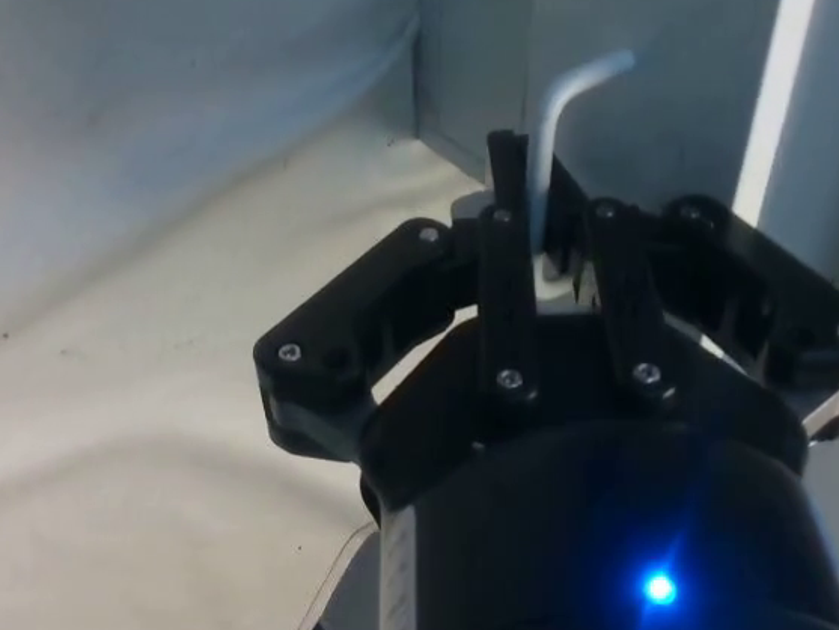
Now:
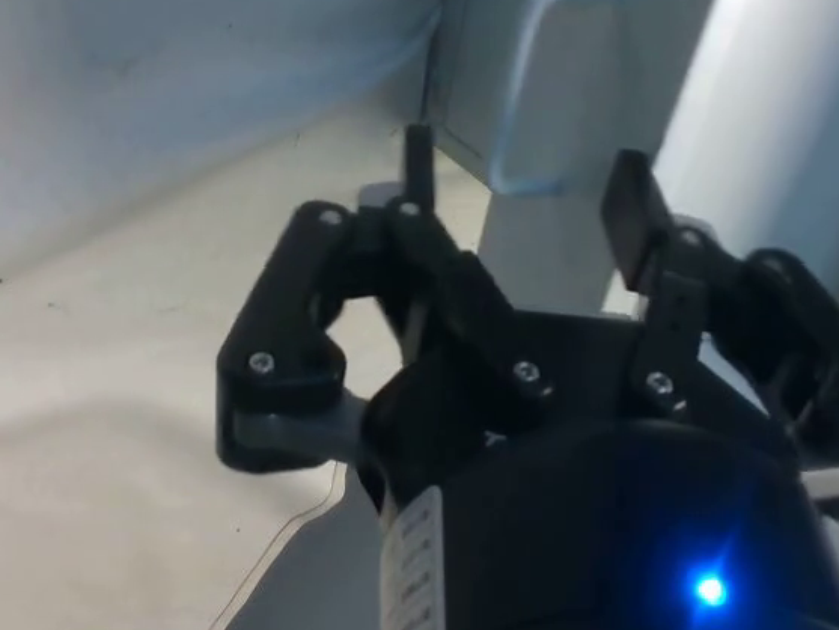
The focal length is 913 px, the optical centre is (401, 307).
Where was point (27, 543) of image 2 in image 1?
[84, 578]
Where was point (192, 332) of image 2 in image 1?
[213, 362]
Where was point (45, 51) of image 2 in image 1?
[9, 113]
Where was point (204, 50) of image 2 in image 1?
[171, 89]
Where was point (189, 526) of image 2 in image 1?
[247, 549]
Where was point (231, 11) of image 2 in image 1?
[192, 47]
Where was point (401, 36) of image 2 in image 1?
[380, 46]
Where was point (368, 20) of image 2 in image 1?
[340, 34]
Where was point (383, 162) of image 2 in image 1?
[382, 171]
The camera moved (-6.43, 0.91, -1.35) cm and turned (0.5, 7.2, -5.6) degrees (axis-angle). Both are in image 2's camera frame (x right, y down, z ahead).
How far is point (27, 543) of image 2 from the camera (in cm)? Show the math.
Match in image 1: (84, 578)
Lens distortion: small
Without the rotation = (84, 578) rotated by (-0.5, -7.2, 5.6) degrees = (-80, 562)
Parallax in x = -80 - 27 = -107 px
Pixels from centre = -80 - 401 = -481 px
Depth = (focal length × move right - pixels from centre × move ahead) / parallax = (913 × (-6.43) - (-481) × (-1.35)) / (-107) = (-5870.59 - 649.35) / (-107) = -6519.94 / (-107) = 60.9 cm
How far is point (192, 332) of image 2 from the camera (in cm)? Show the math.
Match in image 1: (213, 362)
Lens distortion: small
Without the rotation = (213, 362) rotated by (-0.5, -7.2, 5.6) degrees = (85, 347)
Parallax in x = 85 - 192 = -107 px
Pixels from centre = 85 - 401 = -316 px
Depth = (focal length × move right - pixels from centre × move ahead) / parallax = (913 × (-6.43) - (-316) × (-1.35)) / (-107) = (-5870.59 - 426.6) / (-107) = -6297.19 / (-107) = 58.9 cm
